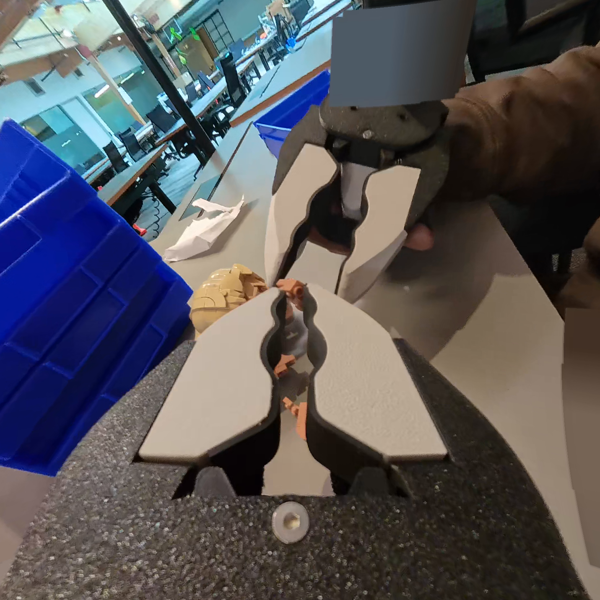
Operator: The grey table seen at 483,362 is less than 40 centimeters from camera, true?
Robot: yes
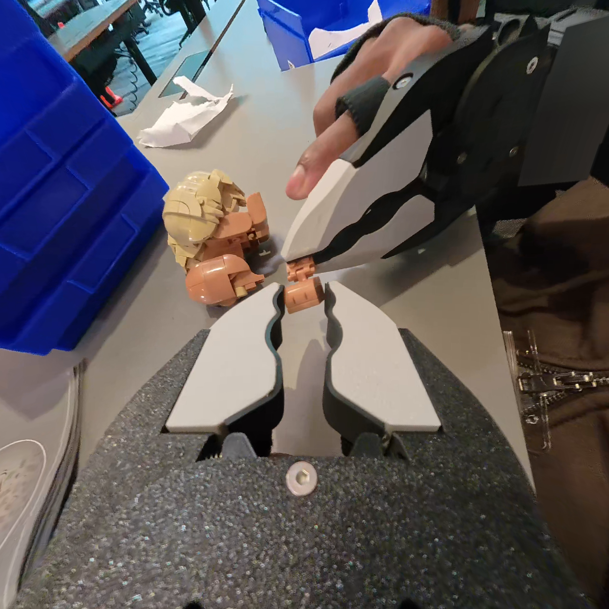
Operator: The grey table seen at 412,296 is less than 42 centimeters from camera, true?
Robot: yes
